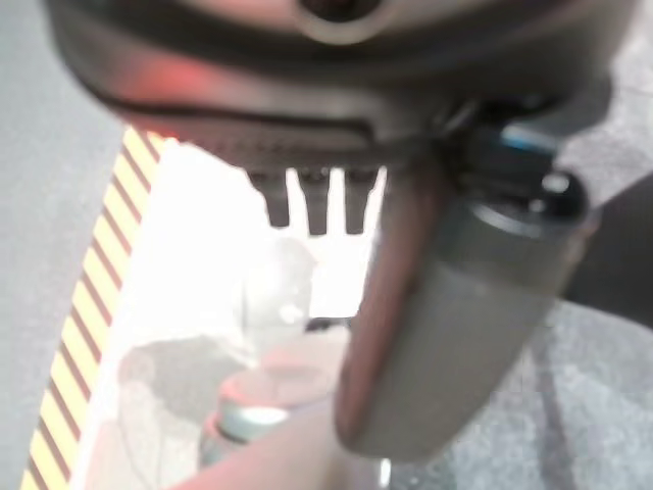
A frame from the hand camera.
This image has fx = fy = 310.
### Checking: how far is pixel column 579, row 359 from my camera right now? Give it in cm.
48.5

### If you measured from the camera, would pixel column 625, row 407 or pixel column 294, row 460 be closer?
pixel column 294, row 460

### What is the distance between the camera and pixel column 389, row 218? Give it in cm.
5.9

